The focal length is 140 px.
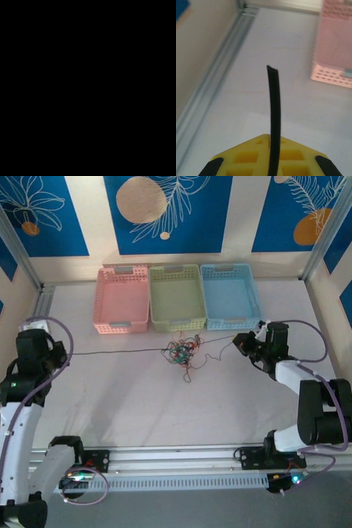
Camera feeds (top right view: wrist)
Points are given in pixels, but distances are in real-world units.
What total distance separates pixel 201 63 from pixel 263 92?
0.721 ft

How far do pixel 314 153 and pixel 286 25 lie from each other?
1.621ft

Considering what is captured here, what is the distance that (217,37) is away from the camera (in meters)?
0.492

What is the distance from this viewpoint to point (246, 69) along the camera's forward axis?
16.31 inches

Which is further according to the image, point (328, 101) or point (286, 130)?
point (328, 101)

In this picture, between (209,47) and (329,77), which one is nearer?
(329,77)

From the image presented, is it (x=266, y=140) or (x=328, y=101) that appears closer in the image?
(x=266, y=140)

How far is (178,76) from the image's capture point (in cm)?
36.9

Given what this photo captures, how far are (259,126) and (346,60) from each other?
1.013ft

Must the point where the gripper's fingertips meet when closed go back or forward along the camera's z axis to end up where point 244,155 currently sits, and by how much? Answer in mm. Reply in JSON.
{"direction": "back", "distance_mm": 21}

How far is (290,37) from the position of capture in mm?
464

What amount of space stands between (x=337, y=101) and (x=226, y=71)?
0.313 meters

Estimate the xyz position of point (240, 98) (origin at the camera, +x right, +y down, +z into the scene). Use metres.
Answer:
(-0.060, 0.028, 0.374)

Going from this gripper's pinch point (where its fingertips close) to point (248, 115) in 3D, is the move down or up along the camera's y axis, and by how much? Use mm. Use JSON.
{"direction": "down", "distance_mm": 31}

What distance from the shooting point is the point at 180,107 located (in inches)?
15.65

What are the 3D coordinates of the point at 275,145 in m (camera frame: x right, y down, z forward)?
(0.004, 0.021, 0.053)

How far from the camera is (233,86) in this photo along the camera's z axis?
1.284 ft

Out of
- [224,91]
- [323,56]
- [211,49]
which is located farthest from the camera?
[211,49]

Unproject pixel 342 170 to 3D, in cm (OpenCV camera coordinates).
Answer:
(16.1, 16.9, 29.0)

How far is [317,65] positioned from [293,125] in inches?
5.84

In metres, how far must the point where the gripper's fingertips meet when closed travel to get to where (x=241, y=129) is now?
0.259

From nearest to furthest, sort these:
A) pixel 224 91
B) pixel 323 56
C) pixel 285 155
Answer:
pixel 285 155 < pixel 224 91 < pixel 323 56

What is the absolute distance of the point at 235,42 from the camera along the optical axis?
1.568 feet

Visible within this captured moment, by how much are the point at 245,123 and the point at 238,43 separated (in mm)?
268

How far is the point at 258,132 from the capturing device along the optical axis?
333 mm

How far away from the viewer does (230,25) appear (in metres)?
0.535

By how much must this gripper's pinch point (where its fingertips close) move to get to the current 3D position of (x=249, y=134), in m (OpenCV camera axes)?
(-0.038, 0.071, 0.239)
